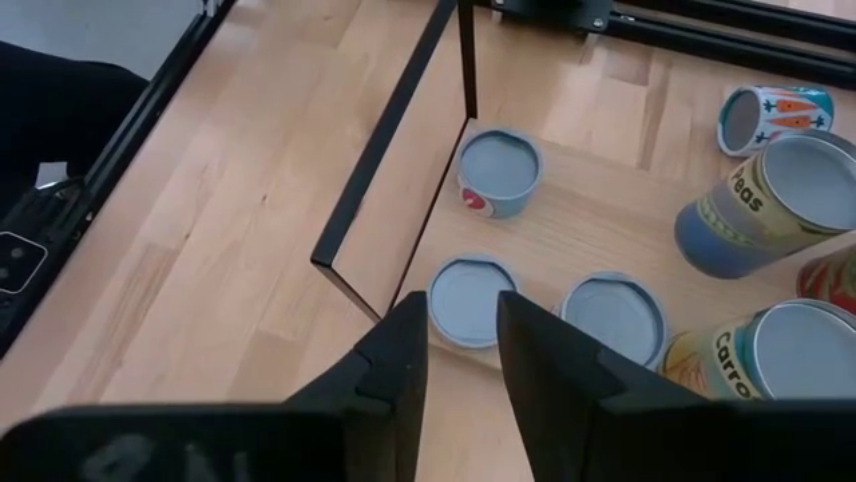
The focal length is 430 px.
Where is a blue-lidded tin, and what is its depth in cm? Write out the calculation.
Position in the image: (500, 165)
Opposite edges: (496, 217), (504, 129)
Size in pixels = sqrt((504 - 496)^2 + (217 - 129)^2) = 88 px
Physical size ≈ 7.0 cm
Depth = focal length * physical size / size in pixels = 430 * 7.0 / 88 = 34.2 cm
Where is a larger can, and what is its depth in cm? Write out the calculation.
Position in the image: (780, 206)
Opposite edges: (750, 158), (791, 253)
Size in pixels = sqrt((791 - 750)^2 + (253 - 158)^2) = 103 px
Physical size ≈ 6.1 cm
Depth = focal length * physical size / size in pixels = 430 * 6.1 / 103 = 25.5 cm
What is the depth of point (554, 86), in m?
0.438
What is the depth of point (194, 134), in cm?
42.1
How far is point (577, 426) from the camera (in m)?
0.063
